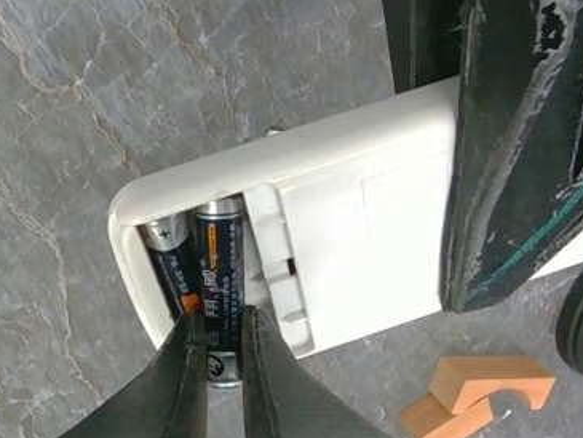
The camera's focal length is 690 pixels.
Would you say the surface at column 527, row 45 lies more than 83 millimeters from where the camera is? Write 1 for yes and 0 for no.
1

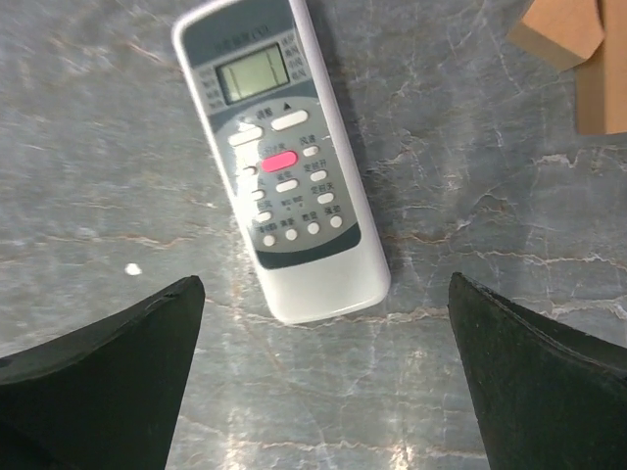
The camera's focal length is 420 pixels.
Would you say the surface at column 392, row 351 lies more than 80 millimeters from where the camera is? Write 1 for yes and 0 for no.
1

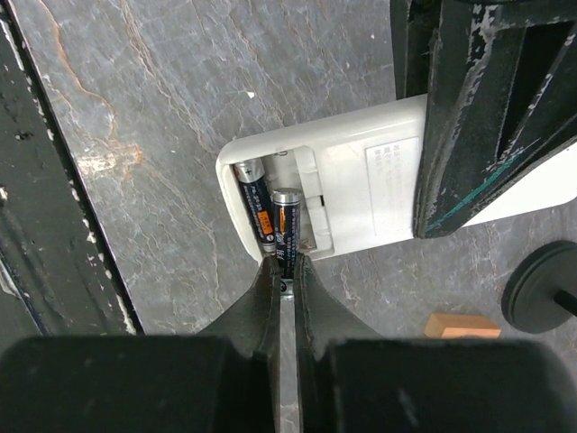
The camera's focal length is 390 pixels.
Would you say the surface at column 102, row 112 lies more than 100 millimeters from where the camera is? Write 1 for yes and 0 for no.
1

